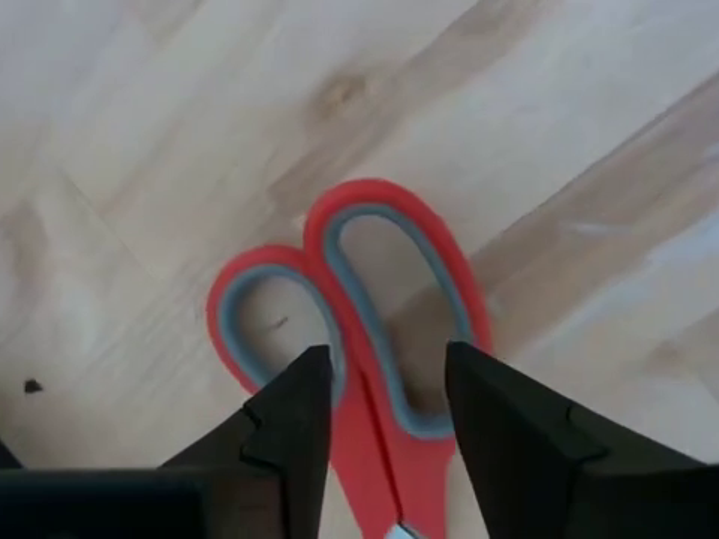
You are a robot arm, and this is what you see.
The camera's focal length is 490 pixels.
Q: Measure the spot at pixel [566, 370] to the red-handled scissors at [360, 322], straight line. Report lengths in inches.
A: 2.2 inches
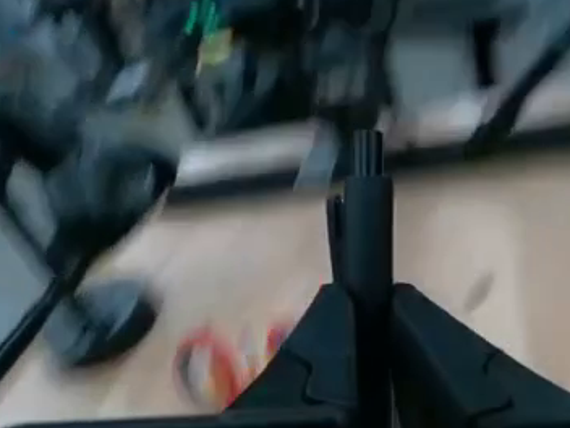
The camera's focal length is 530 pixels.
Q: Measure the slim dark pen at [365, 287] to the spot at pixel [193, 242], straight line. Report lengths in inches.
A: 24.0 inches
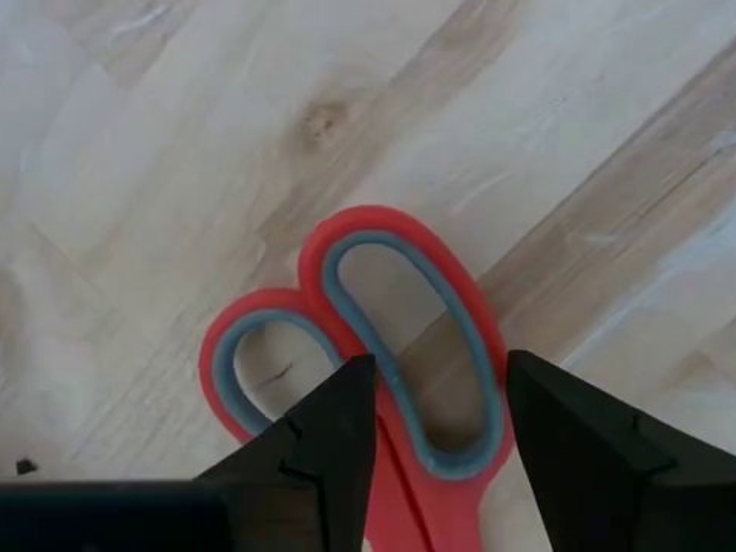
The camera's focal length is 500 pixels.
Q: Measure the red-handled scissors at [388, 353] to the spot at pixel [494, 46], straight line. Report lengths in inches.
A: 3.0 inches
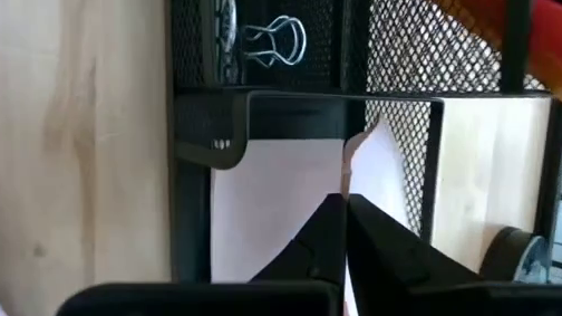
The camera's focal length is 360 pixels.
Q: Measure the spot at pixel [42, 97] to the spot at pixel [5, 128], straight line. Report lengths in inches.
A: 0.5 inches
